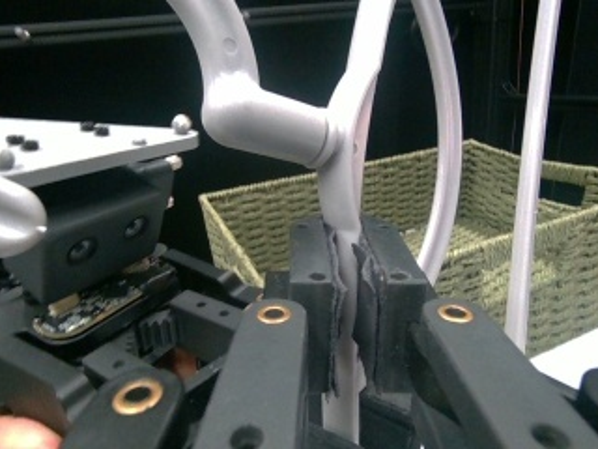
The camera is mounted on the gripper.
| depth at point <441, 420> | 6.6 cm |
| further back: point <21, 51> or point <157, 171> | point <21, 51> |
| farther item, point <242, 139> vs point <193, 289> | point <193, 289> |
